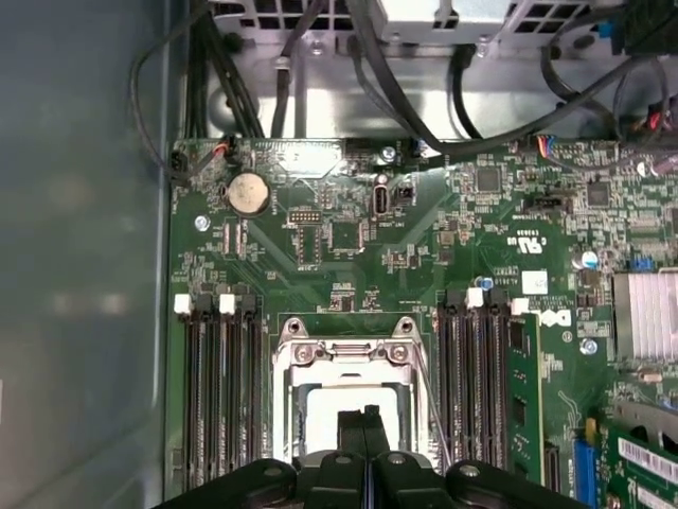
From the lens, pixel (584, 334) is about 21.2 cm away.
For pixel (277, 481) versus the cpu cover at (345, 375), closer to the camera is pixel (277, 481).
Straight-line distance, pixel (584, 334) to the cpu cover at (345, 375): 12.3 cm.
The estimated depth of pixel (103, 206) from the camera is 15.4 cm.
The distance between the lens and pixel (434, 53) is 23.7 cm.
